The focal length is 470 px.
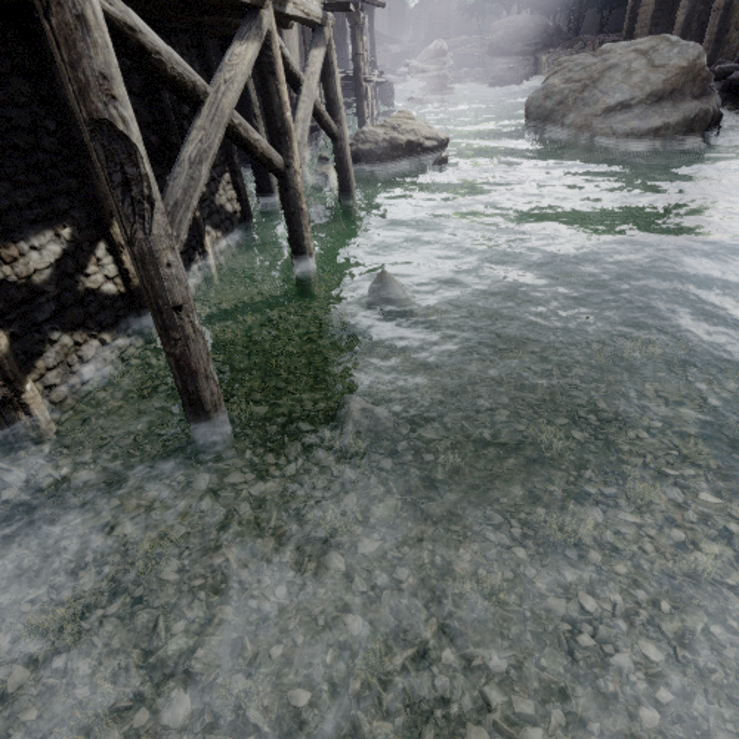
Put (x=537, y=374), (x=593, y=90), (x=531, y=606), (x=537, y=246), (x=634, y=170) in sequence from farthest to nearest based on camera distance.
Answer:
(x=593, y=90) > (x=634, y=170) > (x=537, y=246) > (x=537, y=374) > (x=531, y=606)

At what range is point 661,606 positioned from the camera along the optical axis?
374 centimetres

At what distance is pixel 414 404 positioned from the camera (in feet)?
20.3

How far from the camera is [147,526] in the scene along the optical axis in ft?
15.0

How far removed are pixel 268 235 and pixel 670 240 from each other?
9.29m

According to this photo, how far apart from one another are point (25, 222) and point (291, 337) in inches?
148

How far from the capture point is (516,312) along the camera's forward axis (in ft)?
27.6

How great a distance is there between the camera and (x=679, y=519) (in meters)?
4.50

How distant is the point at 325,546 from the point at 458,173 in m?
16.4

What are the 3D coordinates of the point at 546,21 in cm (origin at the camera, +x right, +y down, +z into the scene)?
(2030, -3984, 5763)

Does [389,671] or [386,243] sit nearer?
[389,671]

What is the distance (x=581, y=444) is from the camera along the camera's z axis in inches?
215

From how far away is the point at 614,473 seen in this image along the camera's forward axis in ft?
16.6

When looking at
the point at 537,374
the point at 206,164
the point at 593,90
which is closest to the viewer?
the point at 206,164

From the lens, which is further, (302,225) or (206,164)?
(302,225)

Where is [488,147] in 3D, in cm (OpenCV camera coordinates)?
(524, -973, 2166)

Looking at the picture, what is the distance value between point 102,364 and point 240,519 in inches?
144

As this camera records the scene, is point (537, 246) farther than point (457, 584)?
Yes

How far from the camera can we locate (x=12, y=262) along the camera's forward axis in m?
5.40

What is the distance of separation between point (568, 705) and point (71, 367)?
6.54 meters

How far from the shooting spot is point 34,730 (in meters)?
3.07

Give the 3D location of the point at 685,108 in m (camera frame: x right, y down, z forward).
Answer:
(10.44, -8.57, 16.43)

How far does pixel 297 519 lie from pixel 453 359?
11.8ft
